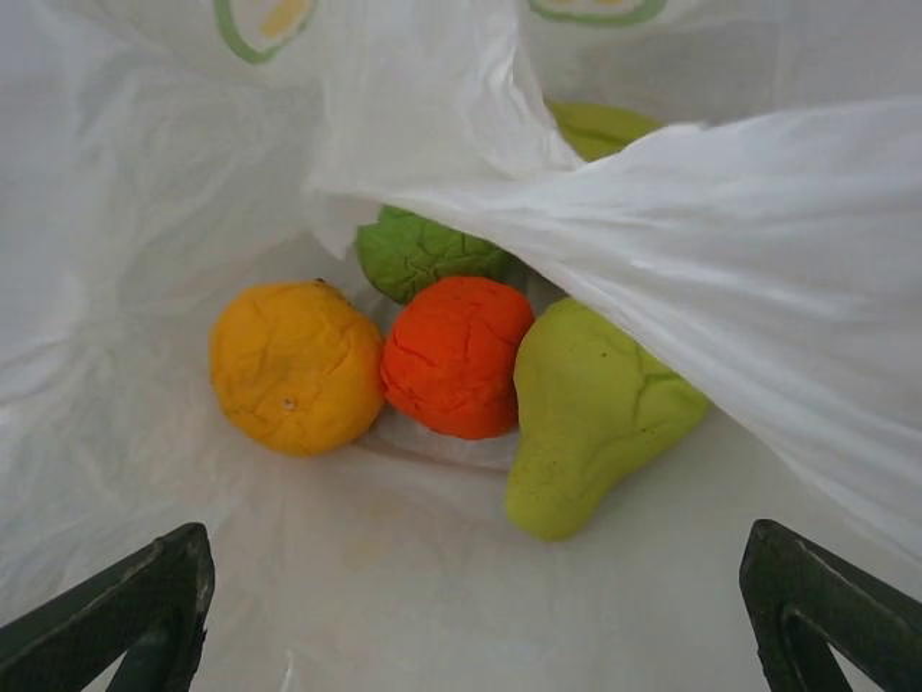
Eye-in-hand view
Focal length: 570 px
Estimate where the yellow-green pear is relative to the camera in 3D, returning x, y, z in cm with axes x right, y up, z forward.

[3.5, -1.8, 16.2]

